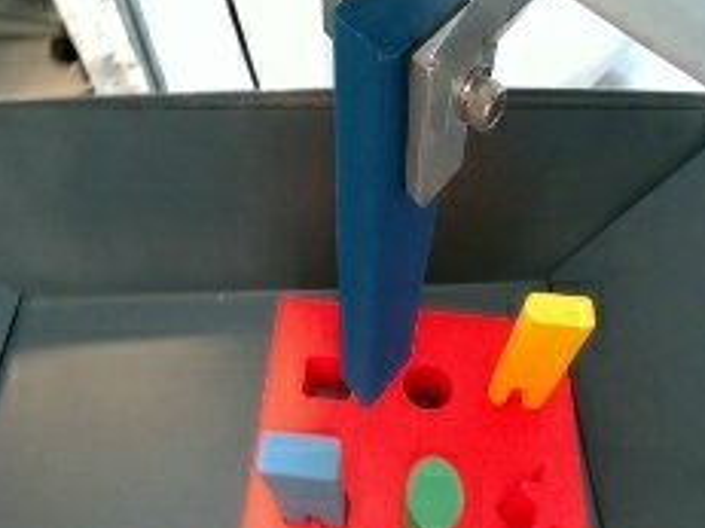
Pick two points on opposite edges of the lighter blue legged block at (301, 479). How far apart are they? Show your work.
Actual span ≈ 4.0 cm
Edges: (263, 479), (340, 479)
Apparent span = 340 − 263 = 77 px
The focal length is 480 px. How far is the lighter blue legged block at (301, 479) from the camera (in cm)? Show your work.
Distance = focal length × actual span ÷ apparent span = 480 × 4.0 ÷ 77 = 24.9 cm
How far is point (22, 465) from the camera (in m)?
0.37
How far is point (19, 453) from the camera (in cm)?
37.8
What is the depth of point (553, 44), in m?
0.45
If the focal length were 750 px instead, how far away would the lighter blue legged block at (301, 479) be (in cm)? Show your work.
Distance = focal length × actual span ÷ apparent span = 750 × 4.0 ÷ 77 = 39.0 cm
